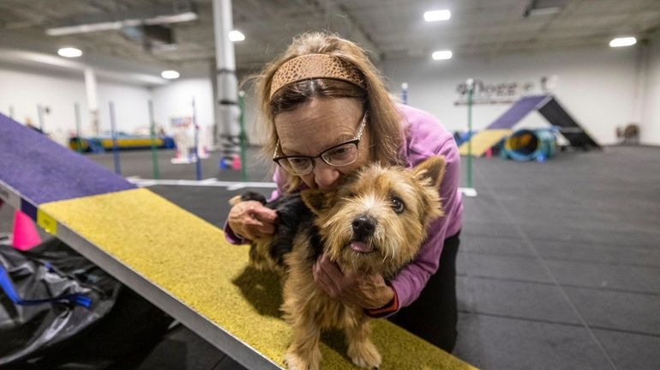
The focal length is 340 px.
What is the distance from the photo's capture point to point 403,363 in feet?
4.50

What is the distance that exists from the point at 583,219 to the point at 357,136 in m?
4.00

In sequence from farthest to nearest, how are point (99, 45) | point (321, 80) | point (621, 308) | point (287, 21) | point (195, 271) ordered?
1. point (99, 45)
2. point (287, 21)
3. point (621, 308)
4. point (195, 271)
5. point (321, 80)

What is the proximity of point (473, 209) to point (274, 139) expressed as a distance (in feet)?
13.1

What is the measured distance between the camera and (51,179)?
2.00 meters

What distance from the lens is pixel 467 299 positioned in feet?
7.23

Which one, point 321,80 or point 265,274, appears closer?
point 321,80

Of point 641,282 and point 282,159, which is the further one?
point 641,282

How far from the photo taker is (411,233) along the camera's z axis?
101 cm

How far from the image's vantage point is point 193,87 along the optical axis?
2197 centimetres

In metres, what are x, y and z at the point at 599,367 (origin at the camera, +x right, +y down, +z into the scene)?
(1.19, 0.81, 1.51)

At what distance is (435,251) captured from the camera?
4.35ft

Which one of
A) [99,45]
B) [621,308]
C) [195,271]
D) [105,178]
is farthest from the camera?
[99,45]

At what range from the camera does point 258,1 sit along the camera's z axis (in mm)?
9852

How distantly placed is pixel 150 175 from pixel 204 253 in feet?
23.8

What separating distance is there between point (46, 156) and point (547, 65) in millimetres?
19188

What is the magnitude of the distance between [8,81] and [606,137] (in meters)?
27.5

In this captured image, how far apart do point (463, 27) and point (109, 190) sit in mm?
11339

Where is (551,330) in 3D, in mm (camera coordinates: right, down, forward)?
(1177, 770, 1821)

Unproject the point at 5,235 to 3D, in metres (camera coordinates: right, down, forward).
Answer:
(-2.81, 0.44, 2.96)

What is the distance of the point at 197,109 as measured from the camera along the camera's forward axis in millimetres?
21844

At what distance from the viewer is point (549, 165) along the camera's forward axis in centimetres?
901

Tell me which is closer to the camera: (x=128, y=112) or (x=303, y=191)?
(x=303, y=191)
